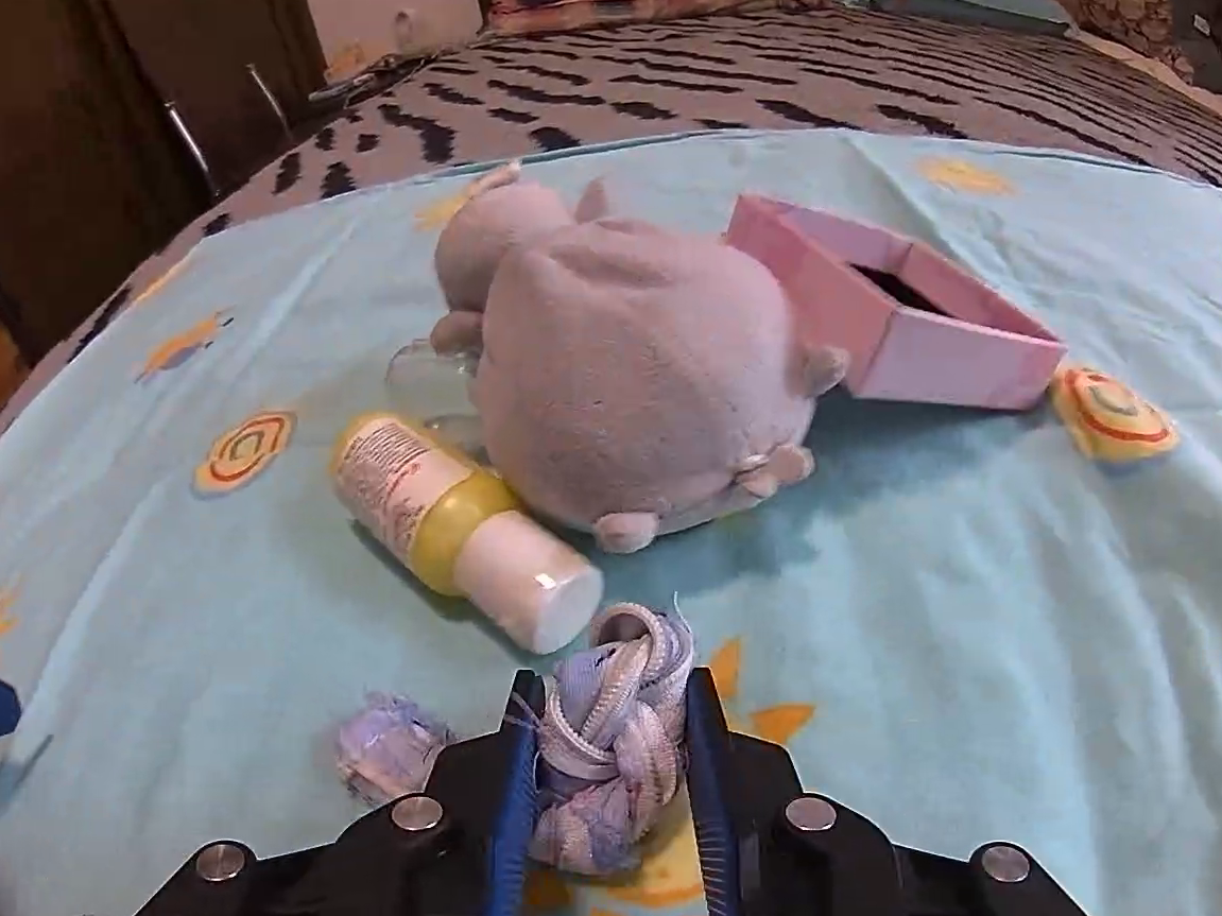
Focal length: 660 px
Query: Looking at the grey plush toy, how wide is it?
a: 0.07 metres
b: 0.02 metres
c: 0.04 metres
Result: a
Query: Please report the distance between the lens and the pink box.
a: 0.13 metres
b: 0.06 metres
Result: a
